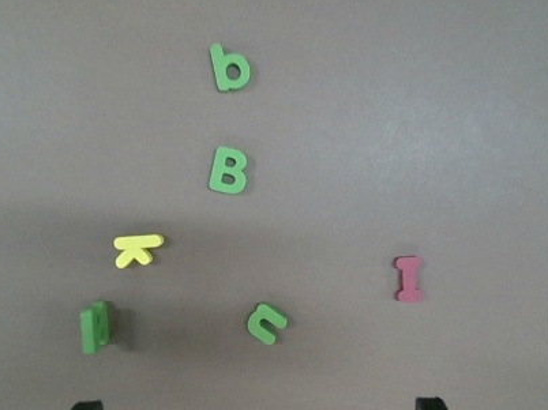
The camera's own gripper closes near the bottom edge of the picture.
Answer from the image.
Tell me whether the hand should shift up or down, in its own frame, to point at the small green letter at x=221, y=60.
Up

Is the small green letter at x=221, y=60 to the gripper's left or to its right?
Left

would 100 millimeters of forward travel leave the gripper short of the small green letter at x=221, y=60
Yes

